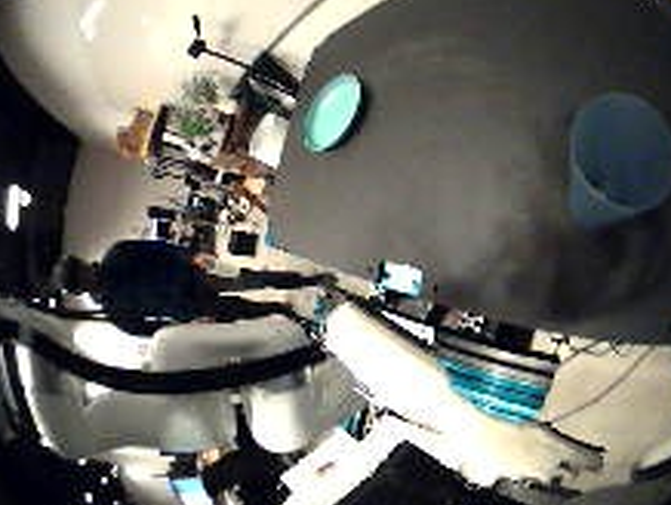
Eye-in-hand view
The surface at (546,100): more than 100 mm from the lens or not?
Yes.
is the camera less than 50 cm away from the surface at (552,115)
Yes.
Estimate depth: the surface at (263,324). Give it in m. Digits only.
0.326
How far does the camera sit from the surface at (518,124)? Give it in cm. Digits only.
26.3
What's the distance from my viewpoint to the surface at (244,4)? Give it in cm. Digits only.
61.7
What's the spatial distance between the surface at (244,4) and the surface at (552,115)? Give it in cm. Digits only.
117.5
